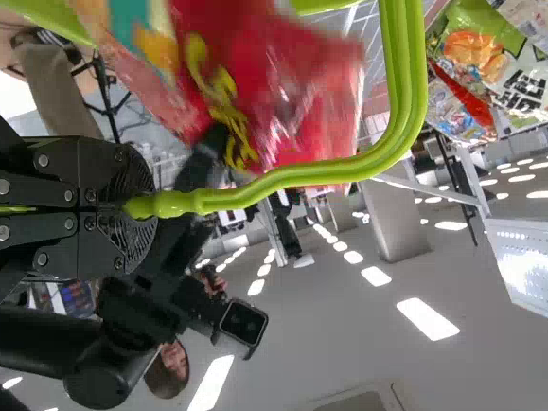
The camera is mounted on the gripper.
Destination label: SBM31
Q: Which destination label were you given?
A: The destination label is SBM31.
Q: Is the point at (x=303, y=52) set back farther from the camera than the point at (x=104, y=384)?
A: no
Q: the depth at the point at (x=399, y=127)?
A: 13.7 cm
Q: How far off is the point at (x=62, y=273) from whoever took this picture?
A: 13.9 cm
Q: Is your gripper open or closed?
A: Closed on the green bar.
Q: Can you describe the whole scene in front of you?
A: A black gripper reaches in from the left at a bright green curved bar, and a shiny red package with yellow markings is near the top. More colourful packages are at the upper right. Behind them are black robotic equipment, part of a person's face and a large room with many bright ceiling lights.
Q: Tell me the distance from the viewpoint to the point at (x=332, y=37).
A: 17.7 cm
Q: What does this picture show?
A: It shows a black gripper at a bright green bar, with a shiny red package close by and a room with ceiling lights behind.
